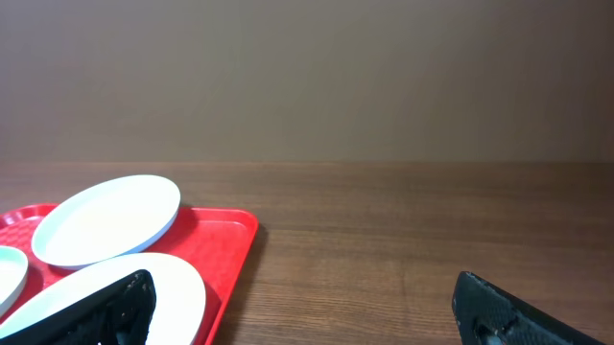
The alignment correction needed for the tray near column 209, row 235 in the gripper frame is 12.8 centimetres to the left and 17.9 centimetres down.
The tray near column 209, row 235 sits 34.8 centimetres from the gripper's fingertips.
